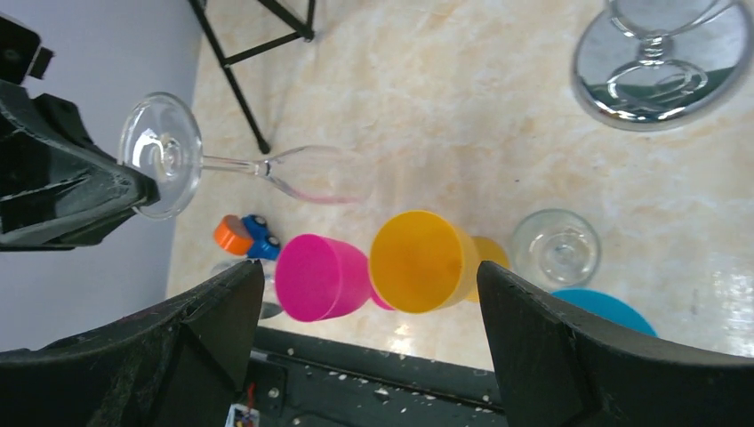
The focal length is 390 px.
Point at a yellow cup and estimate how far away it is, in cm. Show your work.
Location: (425, 261)
Edges: (424, 211), (424, 311)
Size in pixels = 311 - 211 = 100 px
Physical size ~ 7.9 cm
Depth = focal length * physical size / size in pixels = 390 * 7.9 / 100 = 30.8 cm
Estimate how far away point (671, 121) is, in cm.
36.0
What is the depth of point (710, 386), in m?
0.046
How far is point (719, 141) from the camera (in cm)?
34.7
